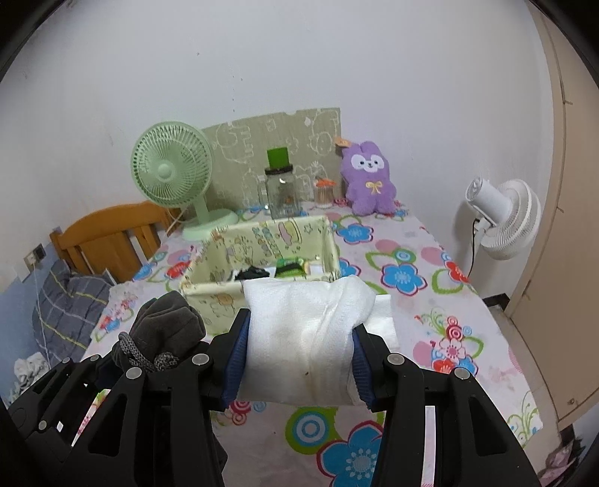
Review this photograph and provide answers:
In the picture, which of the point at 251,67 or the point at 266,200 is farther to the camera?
the point at 266,200

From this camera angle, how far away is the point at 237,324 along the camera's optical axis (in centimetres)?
10.1

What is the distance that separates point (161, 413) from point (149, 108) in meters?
0.830

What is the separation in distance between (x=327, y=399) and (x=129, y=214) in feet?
2.985

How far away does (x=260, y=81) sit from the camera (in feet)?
1.678

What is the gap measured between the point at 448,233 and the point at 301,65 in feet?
2.584

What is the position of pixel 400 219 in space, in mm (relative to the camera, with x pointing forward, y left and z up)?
(540, -261, 95)

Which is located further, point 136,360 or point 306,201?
point 306,201

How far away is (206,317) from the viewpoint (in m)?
0.279

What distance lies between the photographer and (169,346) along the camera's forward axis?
99mm

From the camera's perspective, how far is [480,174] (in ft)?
2.058

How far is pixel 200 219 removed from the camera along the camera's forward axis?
61.4cm

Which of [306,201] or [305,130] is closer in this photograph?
[305,130]

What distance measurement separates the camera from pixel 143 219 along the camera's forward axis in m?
0.704

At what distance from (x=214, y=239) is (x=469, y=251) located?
1000 millimetres

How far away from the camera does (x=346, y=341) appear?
96 mm

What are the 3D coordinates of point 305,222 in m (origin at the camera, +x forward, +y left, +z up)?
(0.369, -0.012, 0.055)
